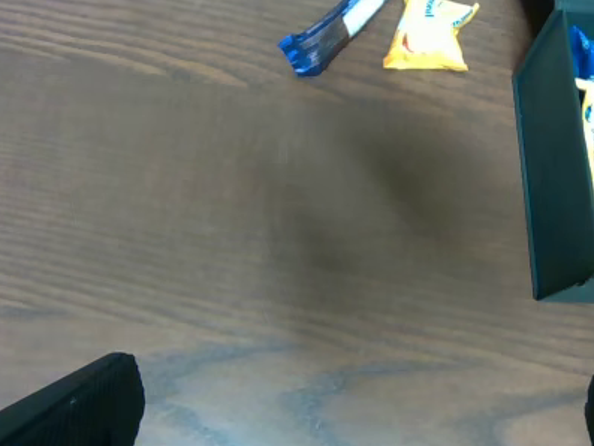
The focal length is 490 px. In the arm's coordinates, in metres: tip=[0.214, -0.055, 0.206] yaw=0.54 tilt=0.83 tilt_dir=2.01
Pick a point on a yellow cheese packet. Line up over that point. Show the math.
Yellow cheese packet: at (425, 47)
Going straight down, the gripper lands at: (321, 391)
Offset right in the image ≈ 0.068 m
Offset up in the image ≈ 0.242 m
Image right, in the arm's axes = (cos(yaw), sin(yaw)) = (cos(0.54), sin(0.54)) = (0.858, 0.514)
Image up, in the arm's axes = (-sin(yaw), cos(yaw)) = (-0.514, 0.858)
Move = offset right × image right + offset up × image up = 0.068 × (0.858, 0.514) + 0.242 × (-0.514, 0.858) = (-0.066, 0.243) m
Target = tip + move = (0.214, -0.055) + (-0.066, 0.243) = (0.148, 0.188) m
Distance to move = √((-0.066)² + 0.243²) = 0.252 m
Lined up already (within 0.02 m)? 0.252 ≥ 0.02, so no
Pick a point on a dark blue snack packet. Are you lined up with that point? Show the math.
Dark blue snack packet: at (308, 47)
Going straight down, the gripper lands at: (321, 391)
Offset right in the image ≈ -0.018 m
Offset up in the image ≈ 0.235 m
Image right, in the arm's axes = (cos(yaw), sin(yaw)) = (cos(0.54), sin(0.54)) = (0.858, 0.514)
Image up, in the arm's axes = (-sin(yaw), cos(yaw)) = (-0.514, 0.858)
Move = offset right × image right + offset up × image up = -0.018 × (0.858, 0.514) + 0.235 × (-0.514, 0.858) = (-0.136, 0.192) m
Target = tip + move = (0.214, -0.055) + (-0.136, 0.192) = (0.078, 0.137) m
Distance to move = √((-0.136)² + 0.192²) = 0.235 m
Lined up (within 0.02 m)? 0.235 ≥ 0.02, so no
